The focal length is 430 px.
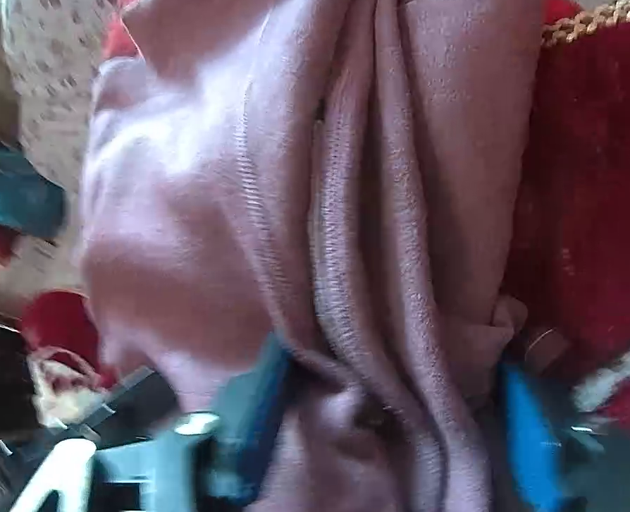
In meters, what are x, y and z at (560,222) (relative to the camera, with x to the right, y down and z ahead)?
(0.076, -0.010, 0.119)

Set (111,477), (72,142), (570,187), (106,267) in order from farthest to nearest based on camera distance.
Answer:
(72,142), (106,267), (570,187), (111,477)

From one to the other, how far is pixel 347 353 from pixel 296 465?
1.42 inches

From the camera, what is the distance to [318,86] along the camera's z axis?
10.4 cm

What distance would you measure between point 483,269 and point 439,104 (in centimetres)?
4.5

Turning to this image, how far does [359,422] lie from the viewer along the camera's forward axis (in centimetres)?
10.6

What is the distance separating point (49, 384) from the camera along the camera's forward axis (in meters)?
0.550

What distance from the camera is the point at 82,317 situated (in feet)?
1.924

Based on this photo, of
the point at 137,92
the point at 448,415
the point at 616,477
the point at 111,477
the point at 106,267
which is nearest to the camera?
the point at 616,477

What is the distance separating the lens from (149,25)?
159 mm

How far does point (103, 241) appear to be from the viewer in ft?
0.495

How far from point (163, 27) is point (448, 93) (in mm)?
127

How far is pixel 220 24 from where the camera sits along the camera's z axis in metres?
0.144

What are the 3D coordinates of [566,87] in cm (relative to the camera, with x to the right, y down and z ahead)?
(8.1, -5.5, 11.5)

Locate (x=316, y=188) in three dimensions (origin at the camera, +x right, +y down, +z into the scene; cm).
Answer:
(0.0, -1.6, 10.3)

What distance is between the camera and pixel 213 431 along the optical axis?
80 millimetres

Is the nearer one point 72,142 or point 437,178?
point 437,178

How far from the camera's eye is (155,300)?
141mm

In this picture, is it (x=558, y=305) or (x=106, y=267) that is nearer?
(x=558, y=305)

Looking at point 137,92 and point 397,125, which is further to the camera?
point 137,92

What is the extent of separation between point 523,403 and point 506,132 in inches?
2.73

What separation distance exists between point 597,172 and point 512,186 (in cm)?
3.7

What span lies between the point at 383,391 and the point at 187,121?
10.7cm
